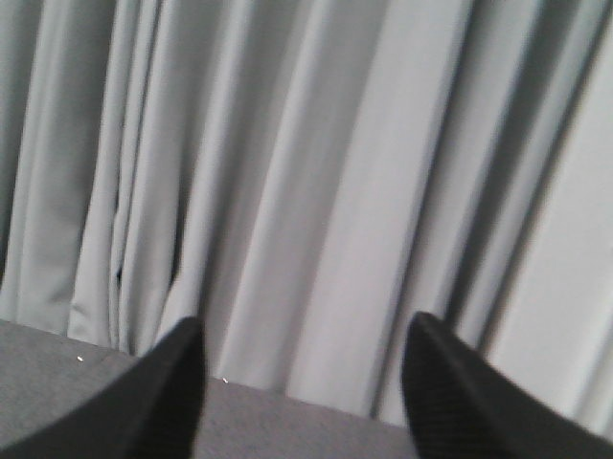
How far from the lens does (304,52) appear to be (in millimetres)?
625

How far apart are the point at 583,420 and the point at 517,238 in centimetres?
27.2

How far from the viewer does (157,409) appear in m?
0.086

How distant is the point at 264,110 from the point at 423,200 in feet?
0.856

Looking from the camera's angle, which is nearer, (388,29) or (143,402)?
(143,402)

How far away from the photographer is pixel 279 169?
65.4 centimetres

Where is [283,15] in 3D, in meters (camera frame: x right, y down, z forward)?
(-0.036, -0.281, 0.651)

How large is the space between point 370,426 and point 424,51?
1.746 ft

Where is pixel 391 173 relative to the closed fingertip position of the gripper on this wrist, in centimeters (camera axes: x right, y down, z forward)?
(11.2, -9.5, 53.5)

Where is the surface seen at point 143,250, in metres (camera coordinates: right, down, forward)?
(-0.247, 0.046, 0.698)

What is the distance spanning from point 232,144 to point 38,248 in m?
0.334

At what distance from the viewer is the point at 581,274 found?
0.636 m

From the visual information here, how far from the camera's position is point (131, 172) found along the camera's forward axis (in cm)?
67.8

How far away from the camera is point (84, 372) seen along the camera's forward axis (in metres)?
0.659

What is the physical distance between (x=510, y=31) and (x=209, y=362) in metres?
0.639

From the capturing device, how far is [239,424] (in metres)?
0.629

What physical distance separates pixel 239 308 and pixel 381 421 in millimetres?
273

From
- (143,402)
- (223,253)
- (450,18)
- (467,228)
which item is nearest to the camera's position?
(143,402)

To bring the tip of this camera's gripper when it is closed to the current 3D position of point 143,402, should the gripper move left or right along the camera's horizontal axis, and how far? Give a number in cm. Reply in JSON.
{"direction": "left", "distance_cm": 2.8}

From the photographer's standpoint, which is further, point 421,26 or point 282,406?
point 282,406

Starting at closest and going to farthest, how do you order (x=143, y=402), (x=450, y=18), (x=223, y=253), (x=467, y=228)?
1. (x=143, y=402)
2. (x=450, y=18)
3. (x=467, y=228)
4. (x=223, y=253)

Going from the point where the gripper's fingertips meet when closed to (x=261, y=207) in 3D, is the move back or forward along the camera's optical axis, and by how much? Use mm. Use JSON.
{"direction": "forward", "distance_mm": 550}

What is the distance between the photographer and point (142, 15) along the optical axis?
641mm

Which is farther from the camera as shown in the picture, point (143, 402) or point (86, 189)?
point (86, 189)

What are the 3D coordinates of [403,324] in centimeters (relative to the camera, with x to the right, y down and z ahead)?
(13.8, 15.6, 69.3)

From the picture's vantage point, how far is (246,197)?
69.6 centimetres

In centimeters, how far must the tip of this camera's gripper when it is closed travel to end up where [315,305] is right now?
60.4
